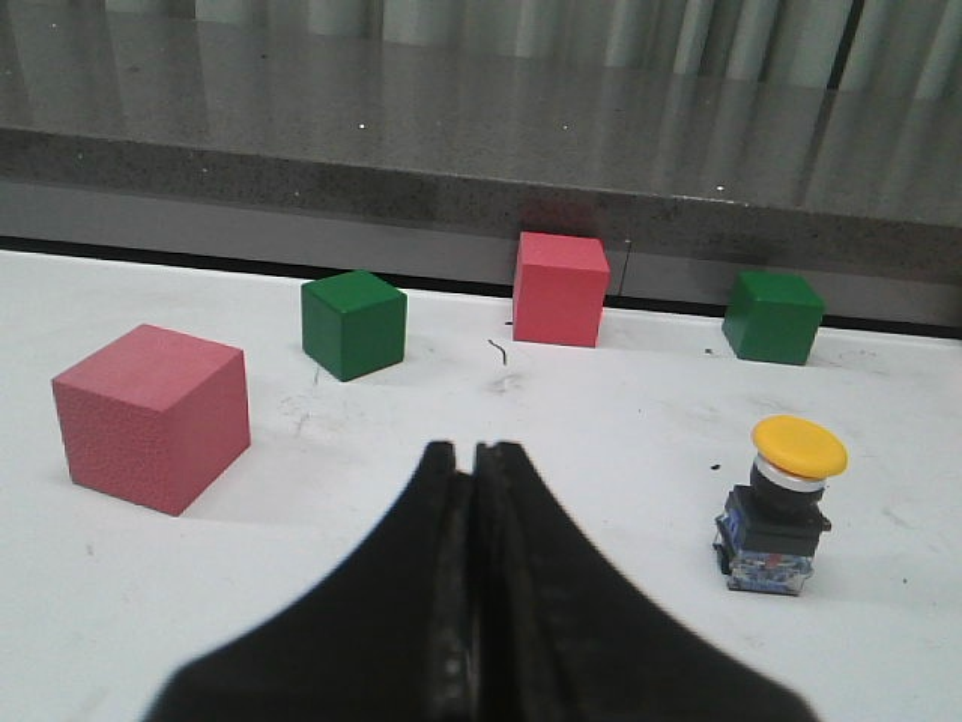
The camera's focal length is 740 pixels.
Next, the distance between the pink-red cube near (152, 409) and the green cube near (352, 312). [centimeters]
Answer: 14.4 cm.
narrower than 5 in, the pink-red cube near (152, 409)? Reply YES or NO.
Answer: YES.
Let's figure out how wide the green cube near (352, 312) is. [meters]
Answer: 0.065 m.
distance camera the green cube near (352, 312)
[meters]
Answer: 0.436 m.
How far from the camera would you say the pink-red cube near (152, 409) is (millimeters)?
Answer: 314 mm.
